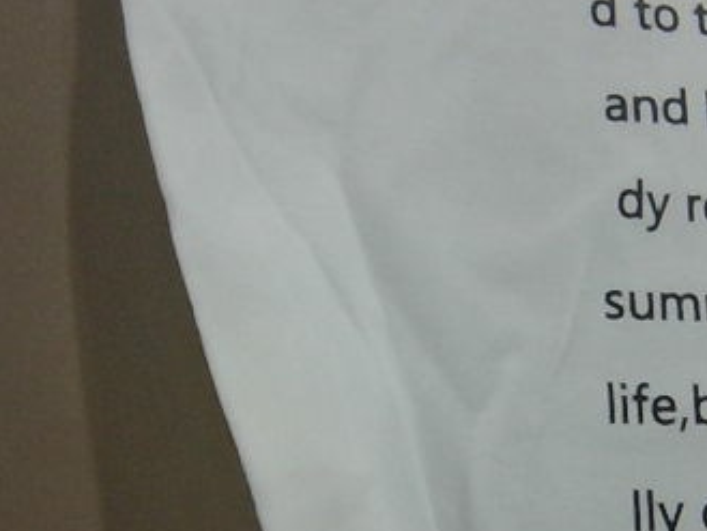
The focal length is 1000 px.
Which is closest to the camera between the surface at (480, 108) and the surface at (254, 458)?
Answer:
surface at (254, 458)
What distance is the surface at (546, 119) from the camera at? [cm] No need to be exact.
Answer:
22
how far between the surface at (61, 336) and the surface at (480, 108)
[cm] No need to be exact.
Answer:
10
